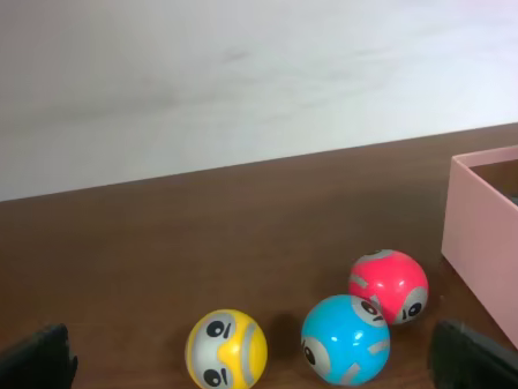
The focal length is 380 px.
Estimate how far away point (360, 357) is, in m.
0.23
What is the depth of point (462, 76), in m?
0.56
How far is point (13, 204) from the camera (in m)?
0.65
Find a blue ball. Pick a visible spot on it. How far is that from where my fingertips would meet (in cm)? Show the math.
Where the fingertips would meet: at (251, 341), depth ~ 9.5 cm
Blue ball: at (344, 341), depth ~ 23.3 cm
Ahead = object depth - fingertip depth = 23.3 - 9.5 = 13.8 cm
Right of the fingertips ~ 5.6 cm
Down from the fingertips ~ 4.9 cm
Straight-line distance = sqrt(ahead**2 + right**2 + down**2) = sqrt(13.8**2 + 5.6**2 + 4.9**2) = 15.7 cm
